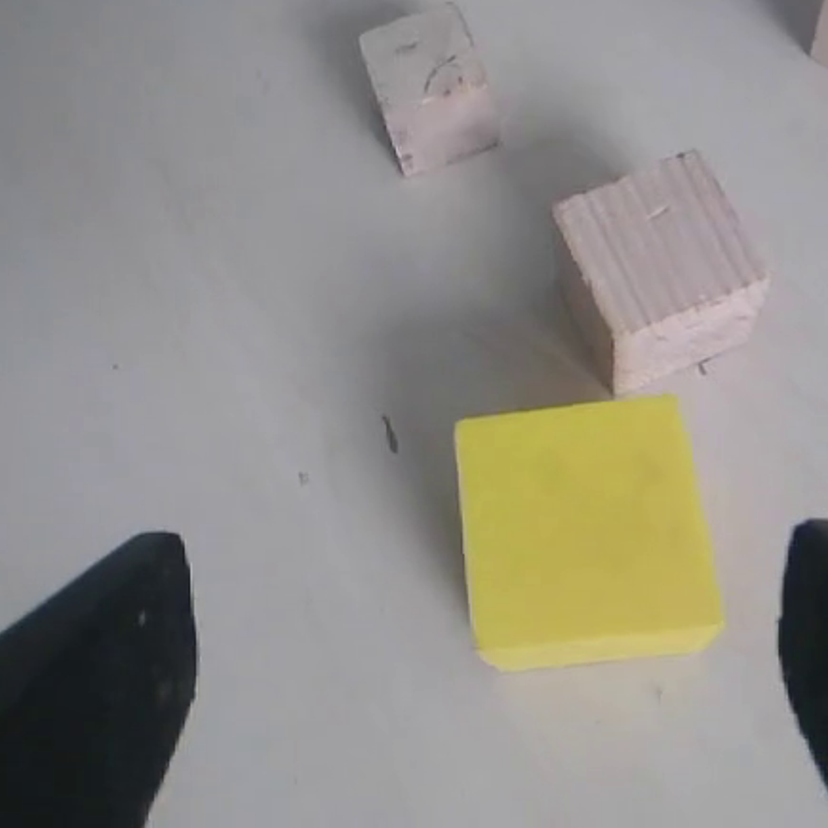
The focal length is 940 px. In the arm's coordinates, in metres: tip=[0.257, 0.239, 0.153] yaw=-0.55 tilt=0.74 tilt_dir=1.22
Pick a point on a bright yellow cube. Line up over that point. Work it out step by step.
Bright yellow cube: at (587, 547)
Spot straight below the gripper: (555, 644)
Gap right in the picture ~ 0.008 m
Gap up in the picture ~ 0.022 m
Picture right, in the arm's axes = (cos(yaw), sin(yaw)) = (cos(-0.55), sin(-0.55)) = (0.853, -0.523)
Picture up, in the arm's axes = (-sin(yaw), cos(yaw)) = (0.523, 0.853)
Move = gap right * picture right + gap up * picture up = 0.008 * (0.853, -0.523) + 0.022 * (0.523, 0.853) = (0.018, 0.015) m
Goal = tip + move = (0.257, 0.239) + (0.018, 0.015) = (0.275, 0.254) m
Distance to move = sqrt(0.018**2 + 0.015**2) = 0.023 m
Lined up before moving (within 0.02 m)? 0.023 >= 0.02, so no
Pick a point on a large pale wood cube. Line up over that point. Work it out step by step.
Large pale wood cube: at (663, 275)
Spot straight below the gripper: (555, 644)
Gap right in the picture ~ 0.031 m
Gap up in the picture ~ 0.104 m
Picture right, in the arm's axes = (cos(yaw), sin(yaw)) = (cos(-0.55), sin(-0.55)) = (0.853, -0.523)
Picture up, in the arm's axes = (-sin(yaw), cos(yaw)) = (0.523, 0.853)
Move = gap right * picture right + gap up * picture up = 0.031 * (0.853, -0.523) + 0.104 * (0.523, 0.853) = (0.081, 0.072) m
Goal = tip + move = (0.257, 0.239) + (0.081, 0.072) = (0.338, 0.311) m
Distance to move = sqrt(0.081**2 + 0.072**2) = 0.108 m
Lined up before moving (within 0.02 m)? 0.108 >= 0.02, so no
